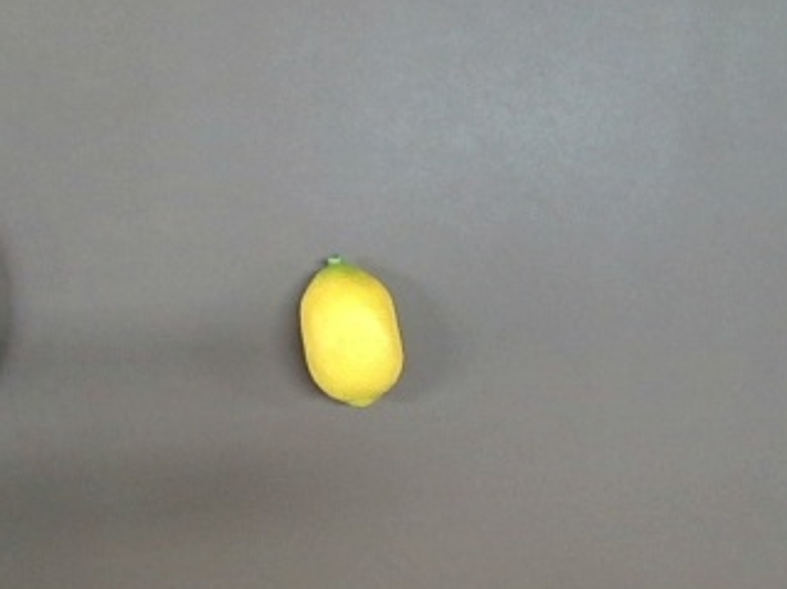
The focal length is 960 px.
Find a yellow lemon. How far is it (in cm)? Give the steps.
Location: (344, 306)
Edges: (339, 256), (361, 405)
Size in pixels = √((361 - 339)² + (405 - 256)²) = 151 px
Actual size ≈ 9.3 cm
Depth = focal length · actual size / size in pixels = 960 · 9.3 / 151 = 59.1 cm
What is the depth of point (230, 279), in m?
0.618
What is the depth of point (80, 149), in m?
0.605
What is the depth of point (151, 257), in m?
0.616
